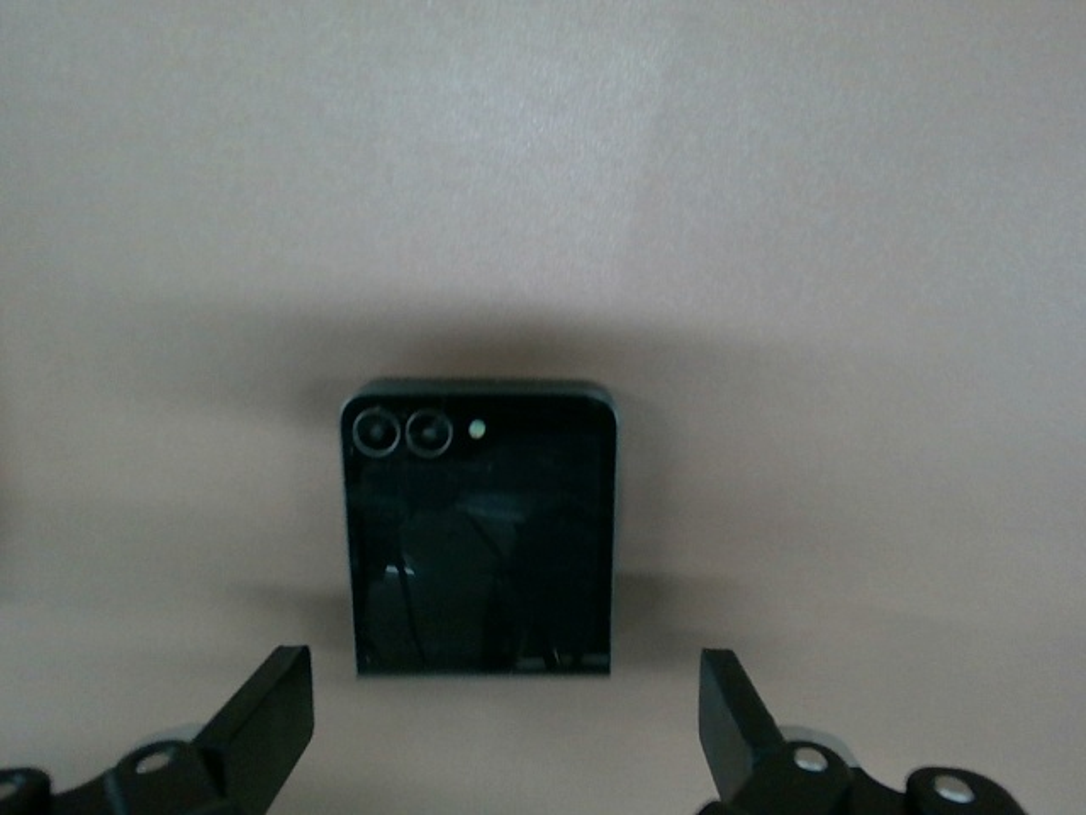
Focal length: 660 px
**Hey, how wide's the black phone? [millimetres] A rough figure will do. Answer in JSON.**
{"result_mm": 67}

